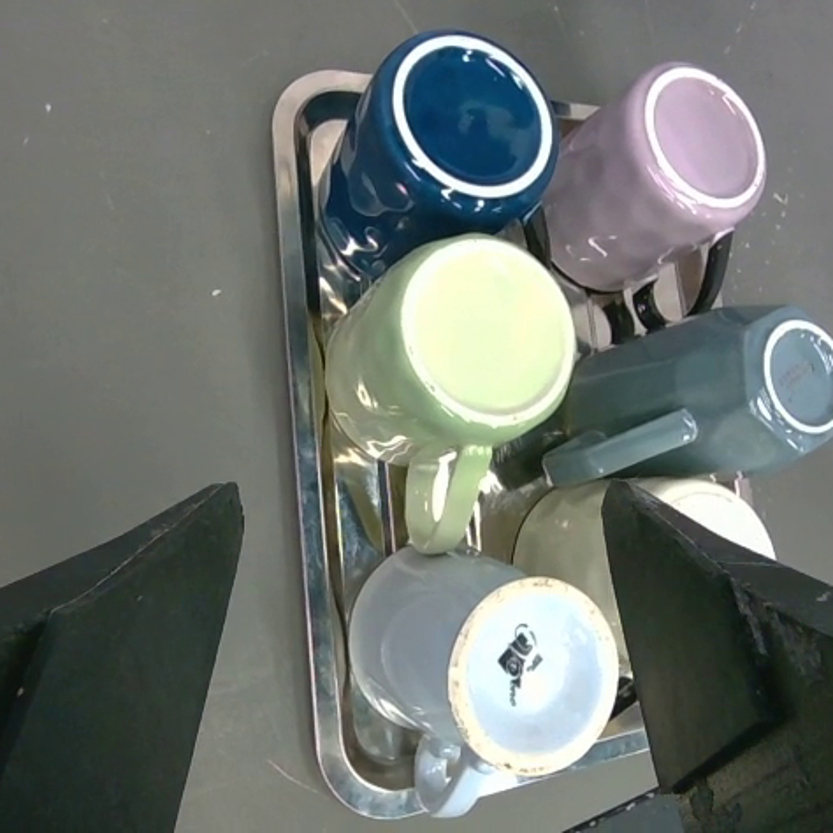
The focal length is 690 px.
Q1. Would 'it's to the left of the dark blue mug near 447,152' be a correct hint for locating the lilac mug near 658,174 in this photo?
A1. no

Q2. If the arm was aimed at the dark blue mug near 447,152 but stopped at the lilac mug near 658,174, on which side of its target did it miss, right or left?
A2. right

